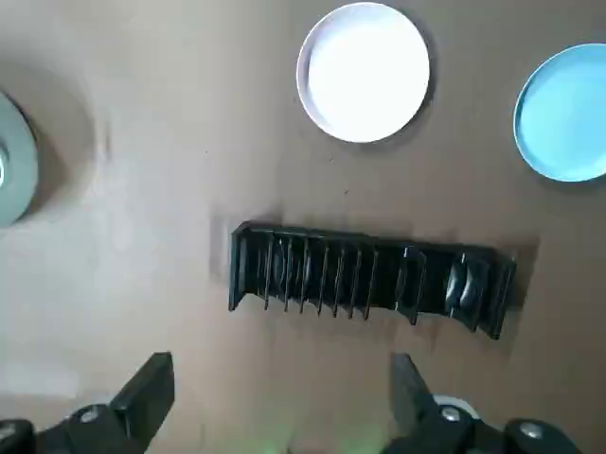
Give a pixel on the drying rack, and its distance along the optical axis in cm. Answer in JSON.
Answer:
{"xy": [369, 279], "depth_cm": 55.8}

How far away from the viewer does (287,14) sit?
51.9 cm

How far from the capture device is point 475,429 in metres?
0.092

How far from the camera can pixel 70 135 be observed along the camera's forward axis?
22.63 inches

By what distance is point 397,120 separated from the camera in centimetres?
53.5

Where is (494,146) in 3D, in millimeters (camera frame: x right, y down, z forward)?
(283, -123, 541)

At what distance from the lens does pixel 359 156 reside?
21.95 inches

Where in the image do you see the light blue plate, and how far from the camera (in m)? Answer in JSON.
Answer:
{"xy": [568, 113], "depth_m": 0.525}

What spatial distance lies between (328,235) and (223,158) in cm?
20.1

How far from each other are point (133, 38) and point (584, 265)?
2.537 feet

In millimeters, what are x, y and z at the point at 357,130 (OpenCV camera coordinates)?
(79, -146, 546)

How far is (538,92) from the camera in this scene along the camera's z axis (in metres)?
0.520

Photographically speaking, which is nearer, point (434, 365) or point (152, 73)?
point (152, 73)

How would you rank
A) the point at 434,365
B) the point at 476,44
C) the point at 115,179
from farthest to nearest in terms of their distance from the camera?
the point at 434,365 > the point at 115,179 > the point at 476,44

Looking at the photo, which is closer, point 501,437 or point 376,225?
point 501,437

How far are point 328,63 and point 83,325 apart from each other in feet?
1.992

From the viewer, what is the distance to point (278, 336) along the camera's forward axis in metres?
0.633

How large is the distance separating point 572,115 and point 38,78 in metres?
0.798

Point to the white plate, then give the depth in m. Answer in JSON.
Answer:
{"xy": [363, 72], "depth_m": 0.528}

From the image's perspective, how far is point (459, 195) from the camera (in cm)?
56.1
